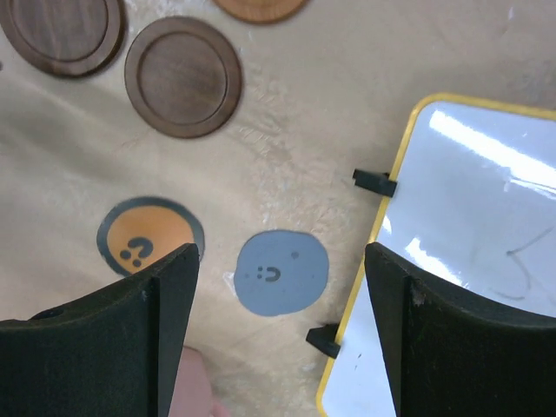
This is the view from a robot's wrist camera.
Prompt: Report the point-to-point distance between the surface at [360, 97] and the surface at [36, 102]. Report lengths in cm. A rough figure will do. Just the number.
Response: 26

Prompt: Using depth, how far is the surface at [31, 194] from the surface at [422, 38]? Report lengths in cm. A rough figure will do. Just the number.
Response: 35

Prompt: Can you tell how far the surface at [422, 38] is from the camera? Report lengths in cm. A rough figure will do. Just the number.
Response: 27

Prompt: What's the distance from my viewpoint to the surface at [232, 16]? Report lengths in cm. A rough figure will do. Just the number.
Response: 26

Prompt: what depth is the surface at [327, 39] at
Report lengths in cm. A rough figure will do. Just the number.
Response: 27

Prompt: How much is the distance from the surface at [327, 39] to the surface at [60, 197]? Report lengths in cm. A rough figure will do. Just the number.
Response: 26

